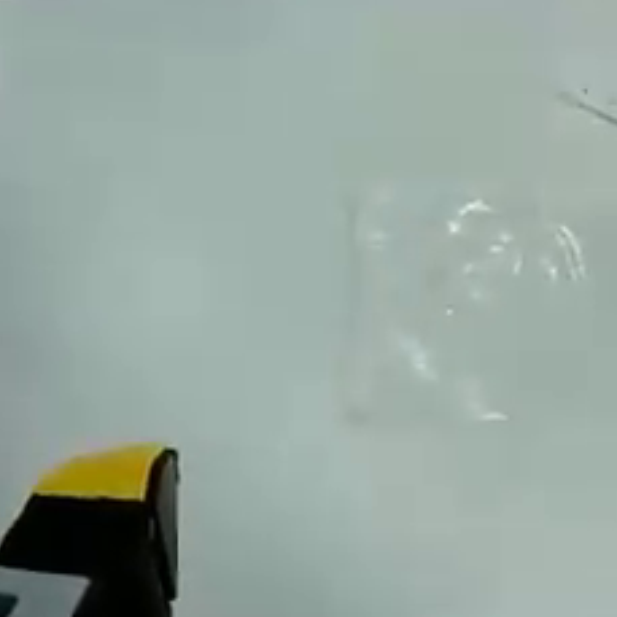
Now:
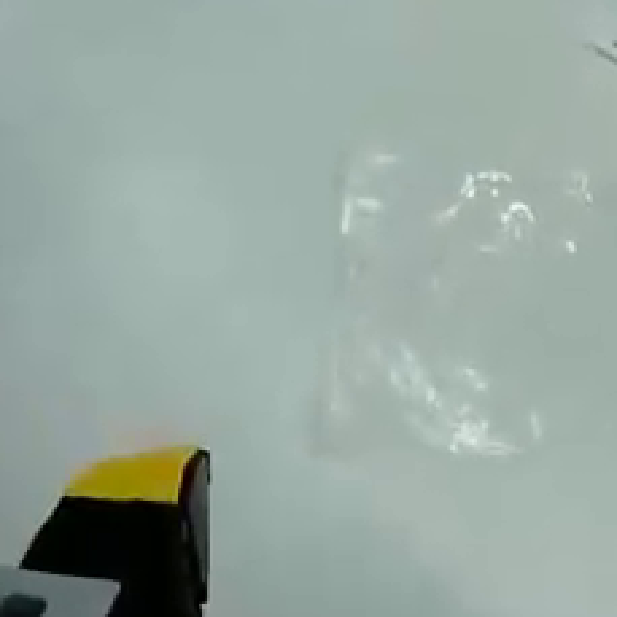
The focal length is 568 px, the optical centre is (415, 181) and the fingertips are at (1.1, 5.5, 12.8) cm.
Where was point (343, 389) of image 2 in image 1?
[363, 401]
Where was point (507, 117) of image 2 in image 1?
[490, 161]
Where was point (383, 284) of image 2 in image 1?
[393, 307]
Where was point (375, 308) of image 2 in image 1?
[387, 329]
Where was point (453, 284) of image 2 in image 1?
[453, 306]
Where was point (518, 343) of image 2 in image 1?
[511, 349]
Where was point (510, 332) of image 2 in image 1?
[504, 340]
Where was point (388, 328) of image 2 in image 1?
[399, 347]
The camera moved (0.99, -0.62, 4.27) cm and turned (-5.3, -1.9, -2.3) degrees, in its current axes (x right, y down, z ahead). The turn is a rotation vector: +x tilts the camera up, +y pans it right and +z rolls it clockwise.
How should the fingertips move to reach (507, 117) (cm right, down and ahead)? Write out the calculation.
Match in image 1: (490, 161)
Lens distortion: small
Corrected for the turn = (490, 161) rotated by (5.3, 1.9, 2.3) degrees = (512, 111)
Shift in y = 111 - 117 = -6 px, too small to triangulate
Depth ≈ 34.8 cm
Right of the camera = (x - centre x) × depth / focal length = (507 - 415) × 34.8 / 568 = 5.6 cm
Down from the camera = (y - centre y) × depth / focal length = (117 - 181) × 34.8 / 568 = -3.9 cm
Offset = (right, down, depth) - fingertips = (5.6, -3.9, 34.8) - (1.1, 5.5, 12.8) = (4.5, -9.4, 22.0) cm
Is that point where the fingertips would close? no
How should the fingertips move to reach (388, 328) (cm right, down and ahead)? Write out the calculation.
Match in image 1: (399, 347)
Lens distortion: small
Corrected for the turn = (399, 347) rotated by (5.3, 1.9, 2.3) degrees = (413, 291)
Shift in y = 291 - 328 = -37 px
Pixels from centre = 291 - 181 = 110 px
Depth = (focal length × move down - pixels from centre × move ahead) / shift = (568 × (-0.62) - 110 × 4.27) / (-37) = (-352.16 - 469.7) / (-37) = -821.86 / (-37) = 22.2 cm
Right of the camera ≈ -1.1 cm
Down from the camera ≈ 5.9 cm
Offset = (right, down, depth) - fingertips = (-1.1, 5.9, 22.2) - (1.1, 5.5, 12.8) = (-2.2, 0.4, 9.4) cm
Is that point where the fingertips would close? no
